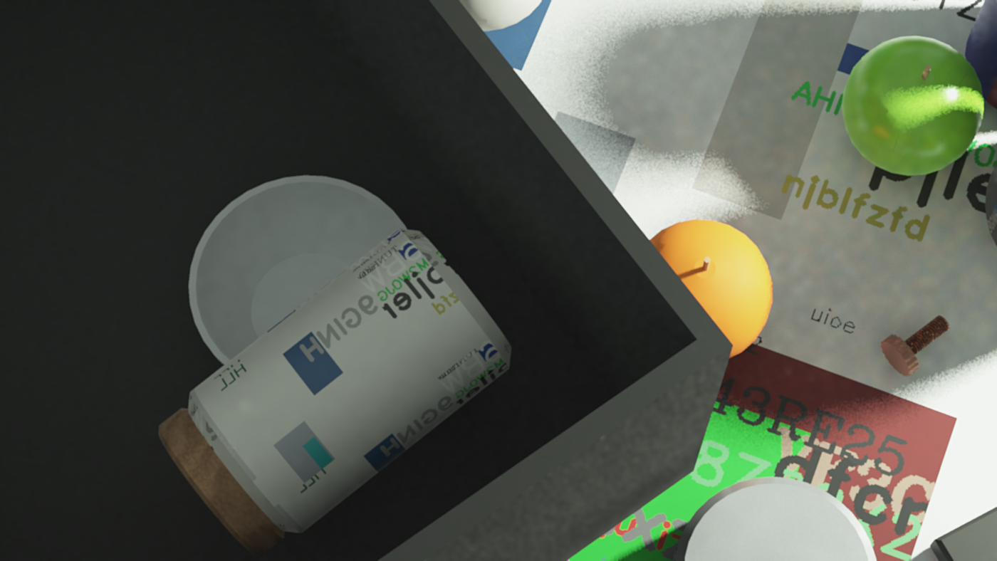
Operator: Please compute the straight-line distance between the point at (778, 499) and the bolt seen at (912, 345). Answer in cm.
Robot: roughly 10.2cm
Operator: Estimate how far from the lens the jar seen at (335, 391) is. Answer in cm.
Robot: roughly 86.7cm
Operator: Please verify whether the lens is less than 200cm from the bolt seen at (912, 345). Write 1 for yes and 0 for no.
Robot: 1
Operator: Give me the depth of the point at (176, 112). Answer in cm.
Robot: roughly 102.6cm
Operator: What depth would a depth sensor at the camera report for the point at (313, 133) in cm?
Robot: roughly 102.3cm
Operator: Could you estimate how far the point at (778, 499) is from the camera in cm?
Robot: roughly 92.9cm
Operator: Depth of the point at (275, 466) from the viewer in cm?
Robot: roughly 86.6cm
Operator: please estimate depth for the point at (279, 335)
Answer in cm.
Robot: roughly 88.4cm
